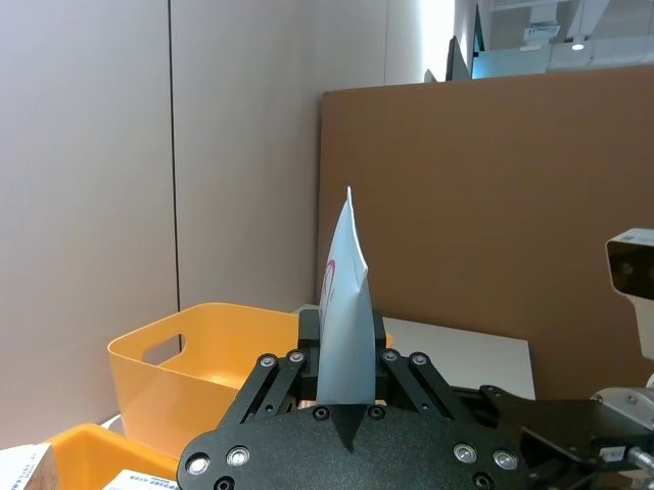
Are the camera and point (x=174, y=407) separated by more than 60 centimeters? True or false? false
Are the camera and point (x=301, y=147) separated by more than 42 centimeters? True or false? true
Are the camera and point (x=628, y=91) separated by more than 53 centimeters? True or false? true
